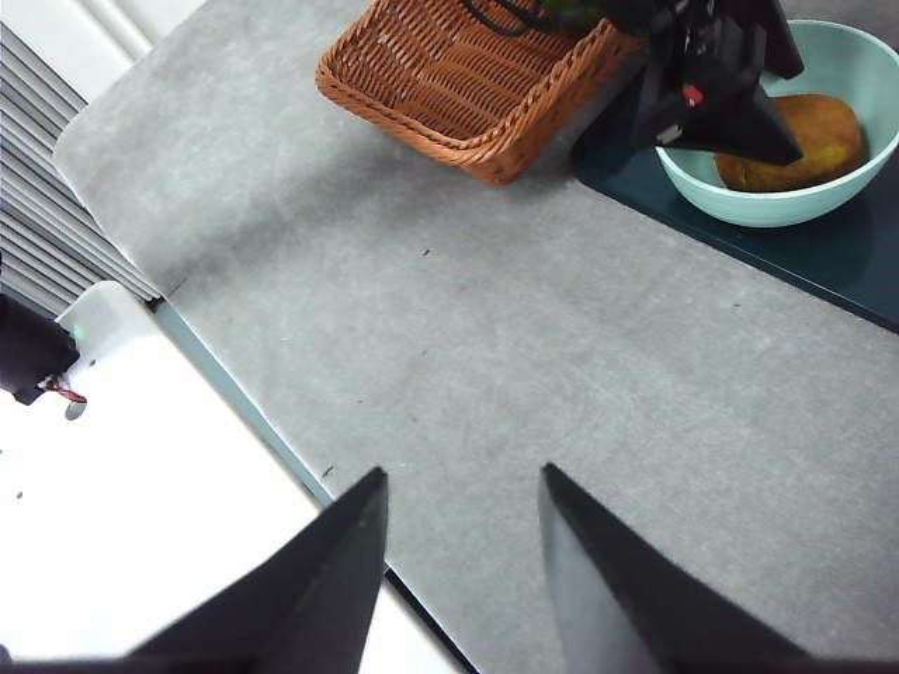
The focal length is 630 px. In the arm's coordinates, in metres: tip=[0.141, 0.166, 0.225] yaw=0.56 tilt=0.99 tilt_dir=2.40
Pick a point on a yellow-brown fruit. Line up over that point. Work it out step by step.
Yellow-brown fruit: at (826, 132)
Going straight down, the gripper lands at: (629, 632)
Error right in the image ≈ 0.132 m
Error up in the image ≈ 0.211 m
Image right, in the arm's axes = (cos(yaw), sin(yaw)) = (cos(0.56), sin(0.56)) = (0.847, 0.531)
Image up, in the arm's axes = (-sin(yaw), cos(yaw)) = (-0.531, 0.847)
Move = error right * image right + error up * image up = 0.132 * (0.847, 0.531) + 0.211 * (-0.531, 0.847) = (0.000, 0.249) m
Target = tip + move = (0.141, 0.166) + (0.000, 0.249) = (0.141, 0.415) m
Length of the move = sqrt(0.000^2 + 0.249^2) = 0.249 m
Lined up before the move (within 0.02 m)? 0.249 >= 0.02, so no
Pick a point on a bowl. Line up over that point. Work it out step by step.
Bowl: at (787, 209)
Going straight down, the gripper lands at: (629, 632)
Error right in the image ≈ 0.105 m
Error up in the image ≈ 0.173 m
Image right, in the arm's axes = (cos(yaw), sin(yaw)) = (cos(0.56), sin(0.56)) = (0.847, 0.531)
Image up, in the arm's axes = (-sin(yaw), cos(yaw)) = (-0.531, 0.847)
Move = error right * image right + error up * image up = 0.105 * (0.847, 0.531) + 0.173 * (-0.531, 0.847) = (-0.003, 0.202) m
Target = tip + move = (0.141, 0.166) + (-0.003, 0.202) = (0.138, 0.368) m
Length of the move = sqrt((-0.003)^2 + 0.202^2) = 0.202 m
Lined up before the move (within 0.02 m)? 0.202 >= 0.02, so no
